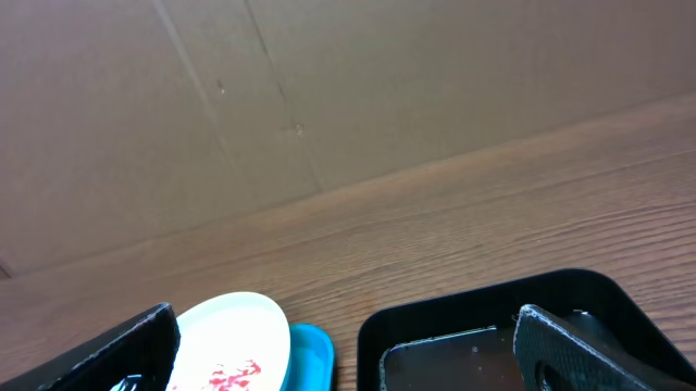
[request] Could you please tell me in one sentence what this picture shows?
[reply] A wooden surface holds a black tray, a rounded white item with red markings and something blue beside it, with two dark gripper fingers at the bottom edge.
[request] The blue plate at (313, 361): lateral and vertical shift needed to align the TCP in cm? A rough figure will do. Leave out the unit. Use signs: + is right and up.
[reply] [-3, -20]
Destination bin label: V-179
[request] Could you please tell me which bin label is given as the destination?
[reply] Bin V-179
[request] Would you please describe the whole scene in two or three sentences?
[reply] A brown wood-grain surface runs across the view, with a plain tan panel behind it. Near the bottom are a black tray on the right and a rounded white item with red markings on the left, next to something bright blue. Two dark gripper fingers reach in from the bottom edge.
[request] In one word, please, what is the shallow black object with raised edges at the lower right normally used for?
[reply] Holding
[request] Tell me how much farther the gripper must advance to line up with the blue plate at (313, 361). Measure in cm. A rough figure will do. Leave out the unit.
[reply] 15
